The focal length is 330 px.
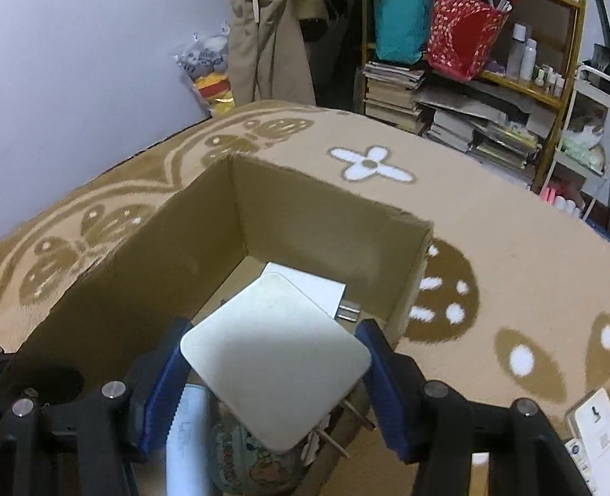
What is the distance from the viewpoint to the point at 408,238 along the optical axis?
183mm

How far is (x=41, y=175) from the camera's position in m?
0.84

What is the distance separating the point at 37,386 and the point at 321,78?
1225 mm

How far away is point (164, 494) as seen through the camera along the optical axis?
15.2 cm

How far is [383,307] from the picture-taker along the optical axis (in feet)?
0.78

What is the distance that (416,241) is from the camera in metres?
0.18

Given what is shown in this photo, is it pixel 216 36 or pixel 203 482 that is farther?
pixel 216 36

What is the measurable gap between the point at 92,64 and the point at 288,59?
0.68 m

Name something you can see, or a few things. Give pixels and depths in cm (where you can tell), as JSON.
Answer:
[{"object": "white charger block", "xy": [307, 289]}, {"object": "white remote", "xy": [601, 441]}, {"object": "open cardboard box", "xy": [317, 199], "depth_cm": 20.1}, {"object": "cartoon pouch", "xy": [254, 470], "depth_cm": 15.5}, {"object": "pale blue power bank", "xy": [189, 467], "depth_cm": 15.0}, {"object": "white plug adapter", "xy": [275, 365], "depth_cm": 9.3}]

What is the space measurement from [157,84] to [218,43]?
27.6 centimetres

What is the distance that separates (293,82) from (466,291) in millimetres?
1013

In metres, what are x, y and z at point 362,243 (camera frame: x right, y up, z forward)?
(0.036, 0.003, 0.207)

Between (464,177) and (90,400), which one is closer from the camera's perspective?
(90,400)

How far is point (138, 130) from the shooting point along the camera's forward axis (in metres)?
1.06

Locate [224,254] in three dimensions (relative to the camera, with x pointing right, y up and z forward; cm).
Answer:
(-6.3, -0.6, 25.4)

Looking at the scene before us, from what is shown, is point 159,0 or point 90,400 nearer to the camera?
point 90,400

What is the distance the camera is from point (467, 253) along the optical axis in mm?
292

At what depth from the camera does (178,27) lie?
0.94 meters
